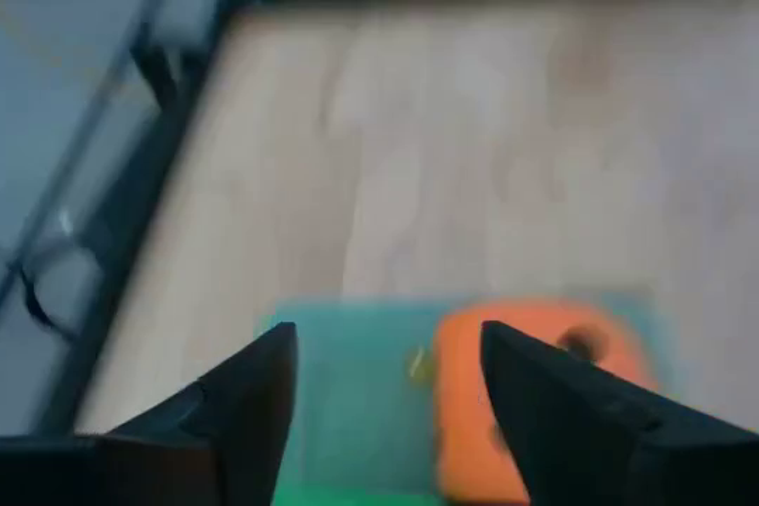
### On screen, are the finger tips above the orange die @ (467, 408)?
Yes.

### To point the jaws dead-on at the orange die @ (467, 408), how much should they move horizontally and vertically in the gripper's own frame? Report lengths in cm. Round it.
Needs 3cm right and 5cm down to point at the orange die @ (467, 408).

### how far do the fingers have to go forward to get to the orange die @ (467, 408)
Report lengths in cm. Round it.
I'd say 4cm.

